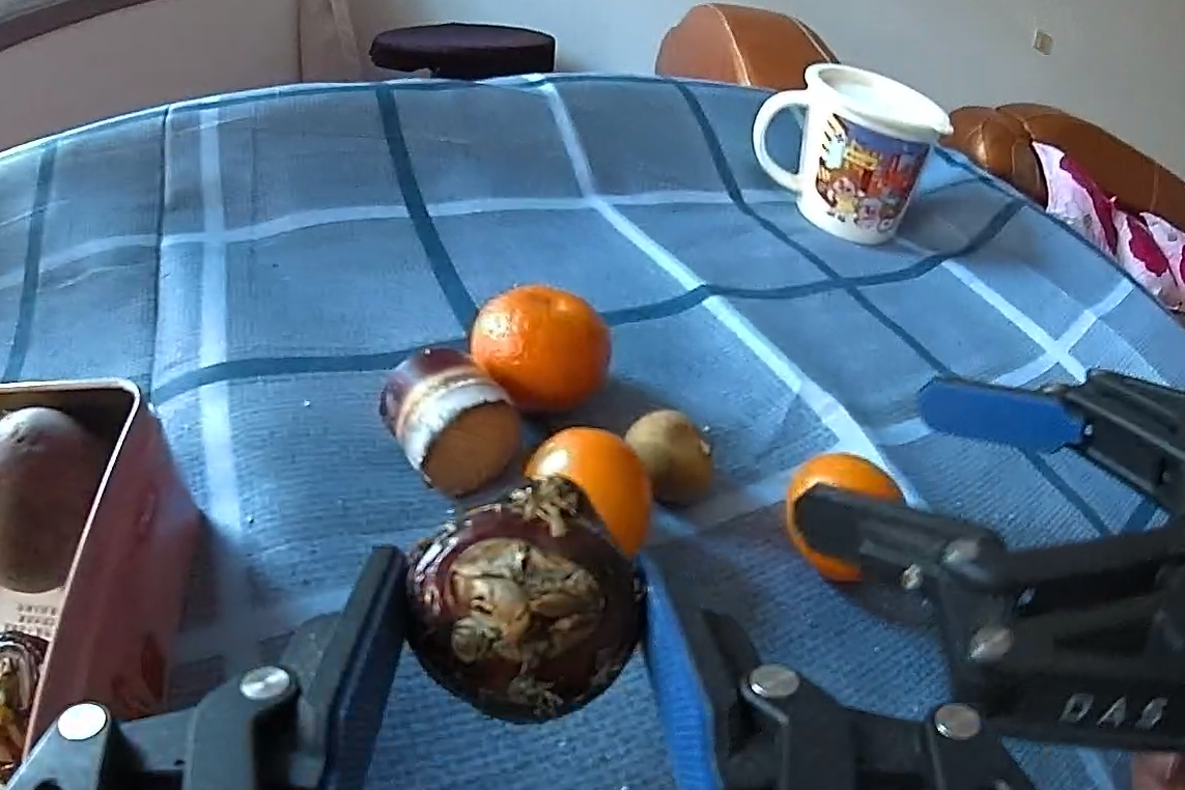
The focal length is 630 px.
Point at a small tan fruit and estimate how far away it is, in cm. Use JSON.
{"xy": [668, 442], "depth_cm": 17.8}
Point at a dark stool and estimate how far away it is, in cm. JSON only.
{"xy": [448, 49], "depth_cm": 170.0}
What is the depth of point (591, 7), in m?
2.013
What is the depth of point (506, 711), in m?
0.098
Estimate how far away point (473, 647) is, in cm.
9.6
